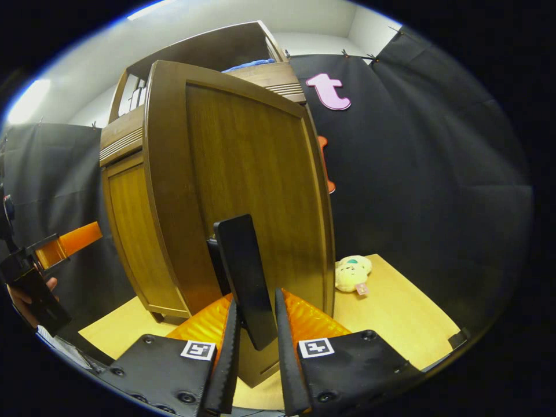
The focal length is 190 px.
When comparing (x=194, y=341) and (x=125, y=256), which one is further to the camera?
(x=125, y=256)

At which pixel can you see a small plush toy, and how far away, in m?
(352, 274), 0.560 m

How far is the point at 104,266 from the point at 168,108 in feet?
3.704

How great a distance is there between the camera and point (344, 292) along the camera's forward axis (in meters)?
0.550

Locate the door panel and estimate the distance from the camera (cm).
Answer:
(253, 186), 18.1 cm

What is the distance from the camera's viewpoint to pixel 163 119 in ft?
0.331

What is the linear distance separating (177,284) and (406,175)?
96.3cm

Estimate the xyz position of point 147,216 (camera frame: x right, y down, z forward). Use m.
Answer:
(-0.273, 0.019, 0.320)

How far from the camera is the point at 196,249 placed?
0.124m

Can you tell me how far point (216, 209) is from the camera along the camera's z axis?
14.3cm

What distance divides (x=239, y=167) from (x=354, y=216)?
2.434 ft

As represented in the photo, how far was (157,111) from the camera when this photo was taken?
0.096 m

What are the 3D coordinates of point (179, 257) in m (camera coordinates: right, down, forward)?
(-0.068, 0.039, 0.112)

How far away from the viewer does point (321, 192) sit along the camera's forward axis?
0.974ft

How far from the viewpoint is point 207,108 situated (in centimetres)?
13.9

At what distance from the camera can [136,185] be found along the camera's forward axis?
307mm

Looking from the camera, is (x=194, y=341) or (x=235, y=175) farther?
(x=235, y=175)

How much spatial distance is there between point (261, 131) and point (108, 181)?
0.403 metres
